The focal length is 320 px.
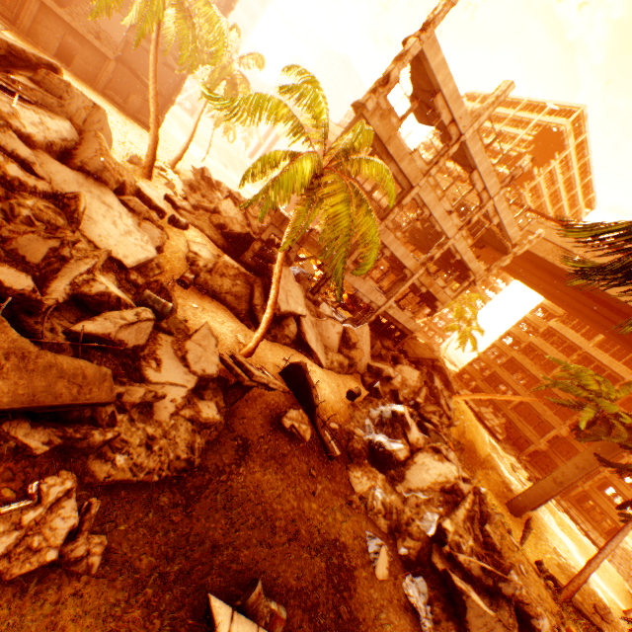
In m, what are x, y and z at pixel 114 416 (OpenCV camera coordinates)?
(-4.00, 1.99, 6.26)

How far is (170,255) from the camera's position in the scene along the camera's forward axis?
13352 millimetres

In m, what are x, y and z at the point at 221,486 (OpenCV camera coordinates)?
(-2.22, 4.02, 7.45)

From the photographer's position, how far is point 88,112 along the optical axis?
1159 centimetres

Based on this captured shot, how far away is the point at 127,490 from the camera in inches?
237

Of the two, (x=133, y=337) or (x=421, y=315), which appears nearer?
(x=133, y=337)

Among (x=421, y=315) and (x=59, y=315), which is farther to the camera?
(x=421, y=315)

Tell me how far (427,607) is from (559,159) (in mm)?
66455

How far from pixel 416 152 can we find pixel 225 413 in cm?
1456

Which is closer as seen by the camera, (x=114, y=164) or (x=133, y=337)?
(x=133, y=337)

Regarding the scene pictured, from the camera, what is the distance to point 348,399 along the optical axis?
1512cm

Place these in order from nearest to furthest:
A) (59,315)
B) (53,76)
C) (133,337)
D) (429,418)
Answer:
(59,315) < (133,337) < (53,76) < (429,418)

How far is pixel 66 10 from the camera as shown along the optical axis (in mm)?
23344

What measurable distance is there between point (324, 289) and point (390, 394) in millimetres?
7132

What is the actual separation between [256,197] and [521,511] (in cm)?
3214

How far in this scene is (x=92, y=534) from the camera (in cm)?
449

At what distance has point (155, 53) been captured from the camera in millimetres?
16156

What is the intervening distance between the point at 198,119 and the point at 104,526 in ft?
89.5

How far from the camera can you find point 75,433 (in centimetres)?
541

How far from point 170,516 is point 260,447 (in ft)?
10.6

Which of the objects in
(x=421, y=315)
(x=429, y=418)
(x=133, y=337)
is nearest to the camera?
(x=133, y=337)

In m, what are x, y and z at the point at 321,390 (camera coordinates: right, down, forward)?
(0.23, 3.14, 13.32)

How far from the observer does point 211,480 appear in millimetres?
7426
